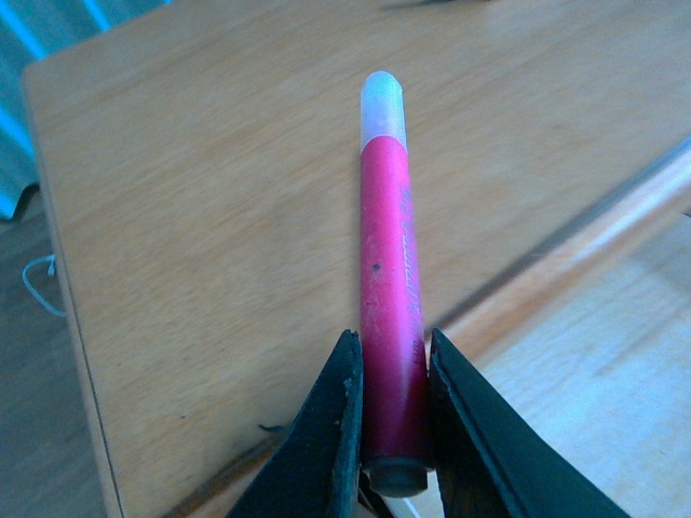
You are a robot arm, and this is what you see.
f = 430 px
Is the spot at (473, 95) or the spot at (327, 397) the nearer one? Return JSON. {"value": "spot at (327, 397)"}
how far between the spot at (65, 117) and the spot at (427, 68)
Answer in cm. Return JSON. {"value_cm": 25.1}
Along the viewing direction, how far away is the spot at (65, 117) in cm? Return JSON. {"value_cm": 30.1}
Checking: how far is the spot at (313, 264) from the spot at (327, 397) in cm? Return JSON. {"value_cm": 9.2}
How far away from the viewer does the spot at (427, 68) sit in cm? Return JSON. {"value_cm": 23.8}
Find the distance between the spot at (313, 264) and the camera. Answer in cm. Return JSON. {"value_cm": 16.4}
